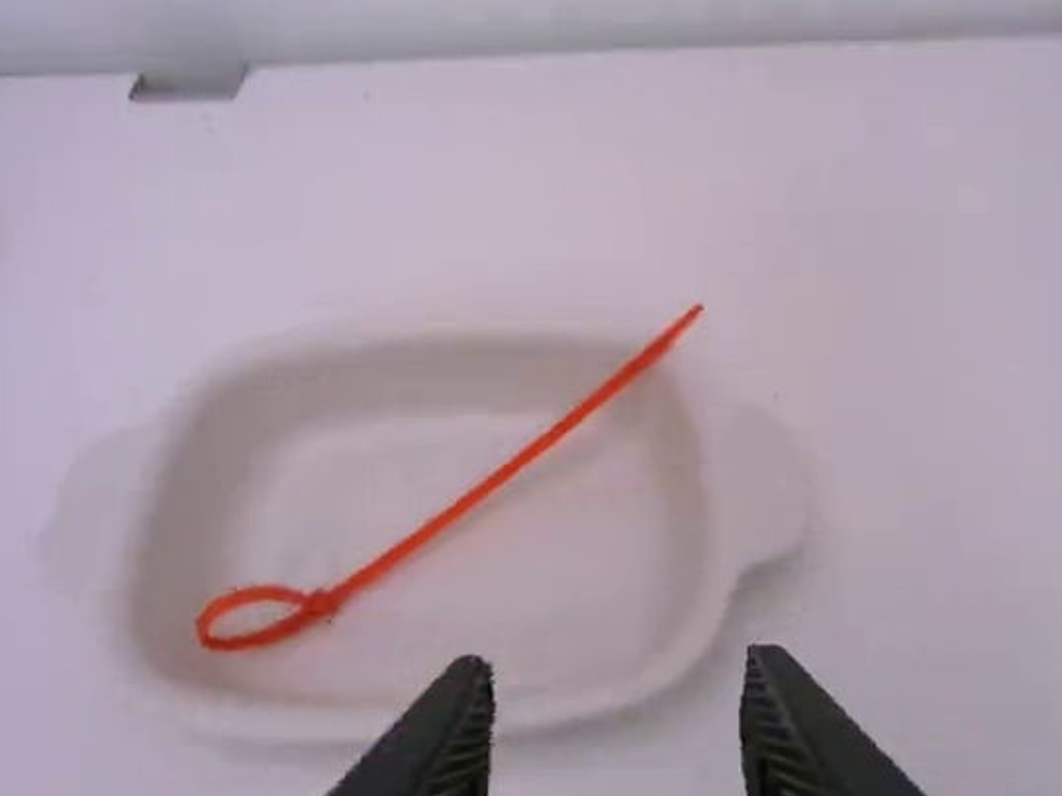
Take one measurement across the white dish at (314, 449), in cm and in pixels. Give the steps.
Real size ~ 23.3 cm
Opposite edges: (55, 547), (804, 527)
Size in pixels = sqrt((804 - 55)**2 + (547 - 527)**2) = 749 px
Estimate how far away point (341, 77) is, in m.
0.45
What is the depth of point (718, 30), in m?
0.47
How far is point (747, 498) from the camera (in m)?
0.24
